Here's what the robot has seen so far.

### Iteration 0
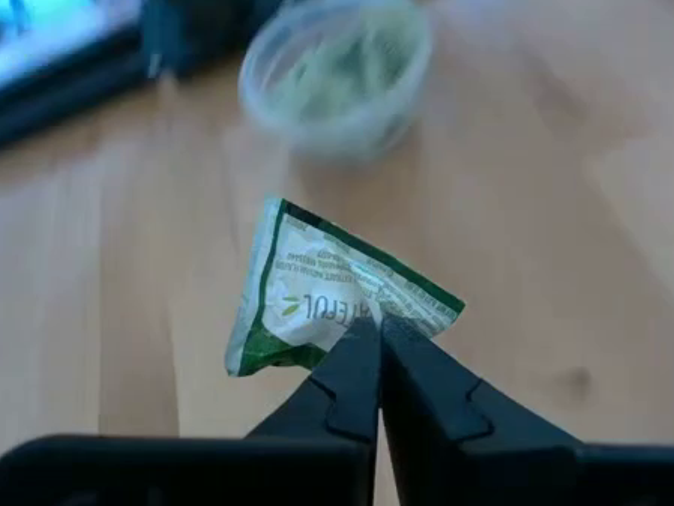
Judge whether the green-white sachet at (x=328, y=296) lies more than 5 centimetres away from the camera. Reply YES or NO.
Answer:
YES

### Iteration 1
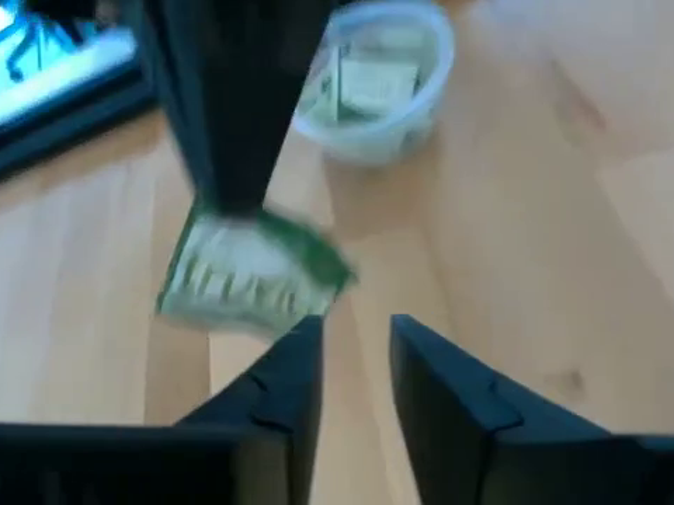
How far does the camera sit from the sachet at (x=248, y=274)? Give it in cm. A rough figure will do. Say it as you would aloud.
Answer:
twelve centimetres
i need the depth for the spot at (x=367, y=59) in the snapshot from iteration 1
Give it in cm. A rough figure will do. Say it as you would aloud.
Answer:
twenty-eight centimetres

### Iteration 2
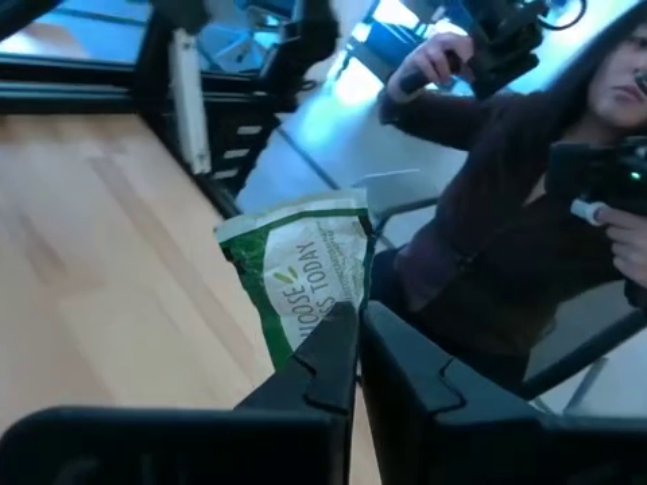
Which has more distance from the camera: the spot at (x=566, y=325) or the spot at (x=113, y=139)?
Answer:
the spot at (x=566, y=325)
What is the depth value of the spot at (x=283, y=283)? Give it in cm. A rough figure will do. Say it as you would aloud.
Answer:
ten centimetres
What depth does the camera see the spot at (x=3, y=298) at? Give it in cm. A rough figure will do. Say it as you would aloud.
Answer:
twenty-eight centimetres
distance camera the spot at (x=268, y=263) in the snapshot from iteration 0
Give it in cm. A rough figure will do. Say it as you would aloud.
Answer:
twelve centimetres
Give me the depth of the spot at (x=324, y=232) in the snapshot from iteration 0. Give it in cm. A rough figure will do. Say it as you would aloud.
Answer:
twelve centimetres

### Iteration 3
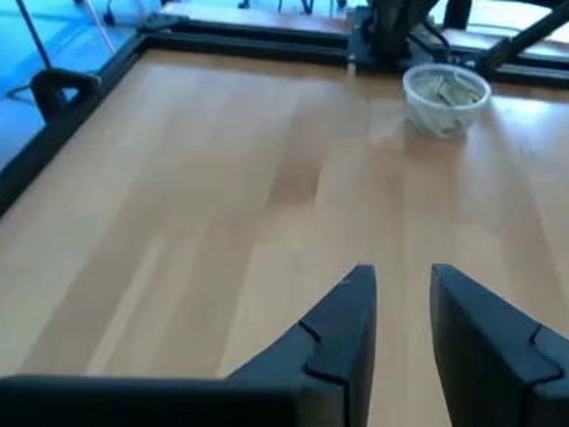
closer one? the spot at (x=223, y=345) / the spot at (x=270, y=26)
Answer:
the spot at (x=223, y=345)
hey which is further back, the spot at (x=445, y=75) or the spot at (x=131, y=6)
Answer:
the spot at (x=131, y=6)
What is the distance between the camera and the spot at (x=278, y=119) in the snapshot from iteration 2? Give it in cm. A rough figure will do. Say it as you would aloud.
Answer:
seventy centimetres
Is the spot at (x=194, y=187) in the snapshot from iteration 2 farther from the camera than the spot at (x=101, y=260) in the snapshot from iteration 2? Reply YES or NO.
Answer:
YES
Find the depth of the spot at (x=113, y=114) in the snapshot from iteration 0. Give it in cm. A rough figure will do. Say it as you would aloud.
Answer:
thirty-seven centimetres
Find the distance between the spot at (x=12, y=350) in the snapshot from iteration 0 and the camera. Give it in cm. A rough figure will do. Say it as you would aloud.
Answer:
twenty-nine centimetres
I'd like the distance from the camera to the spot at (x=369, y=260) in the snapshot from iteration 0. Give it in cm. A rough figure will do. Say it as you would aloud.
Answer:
twelve centimetres
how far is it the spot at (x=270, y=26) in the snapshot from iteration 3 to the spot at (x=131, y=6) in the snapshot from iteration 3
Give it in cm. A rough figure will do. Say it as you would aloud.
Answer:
two hundred forty-nine centimetres
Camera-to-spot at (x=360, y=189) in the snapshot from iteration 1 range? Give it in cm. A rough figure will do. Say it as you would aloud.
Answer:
thirty centimetres
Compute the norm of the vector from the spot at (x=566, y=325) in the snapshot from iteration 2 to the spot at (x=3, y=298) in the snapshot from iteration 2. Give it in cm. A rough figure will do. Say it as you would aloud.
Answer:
one hundred nine centimetres
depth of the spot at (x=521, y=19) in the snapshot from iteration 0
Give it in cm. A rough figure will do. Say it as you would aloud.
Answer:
thirty-one centimetres
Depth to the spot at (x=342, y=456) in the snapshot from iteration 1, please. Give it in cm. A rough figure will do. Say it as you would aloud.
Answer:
twenty-three centimetres
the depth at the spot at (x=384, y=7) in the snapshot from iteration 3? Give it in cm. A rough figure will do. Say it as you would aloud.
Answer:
fifty-nine centimetres
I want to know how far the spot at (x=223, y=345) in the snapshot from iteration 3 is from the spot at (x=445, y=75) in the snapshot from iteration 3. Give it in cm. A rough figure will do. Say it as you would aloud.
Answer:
forty-three centimetres
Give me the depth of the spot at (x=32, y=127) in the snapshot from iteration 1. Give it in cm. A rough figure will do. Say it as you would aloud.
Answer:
forty-four centimetres
